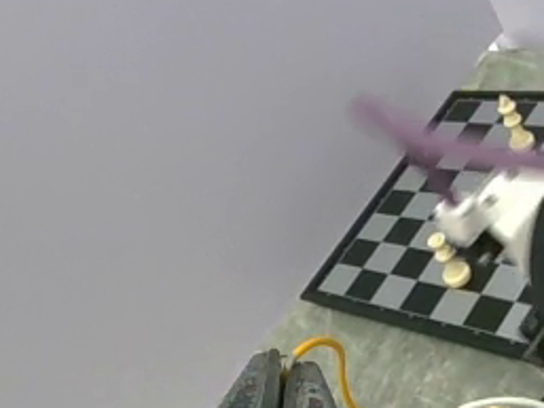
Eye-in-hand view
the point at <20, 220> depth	680 millimetres.
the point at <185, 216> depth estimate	775 millimetres.
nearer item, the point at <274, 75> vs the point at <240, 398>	The point at <240, 398>.
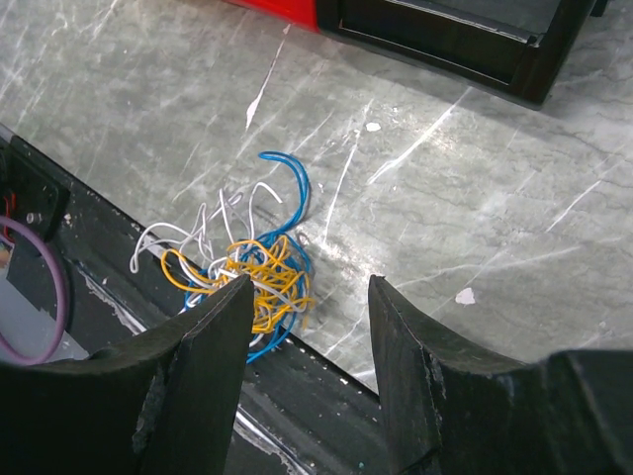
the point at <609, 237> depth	172 millimetres.
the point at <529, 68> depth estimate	153 millimetres.
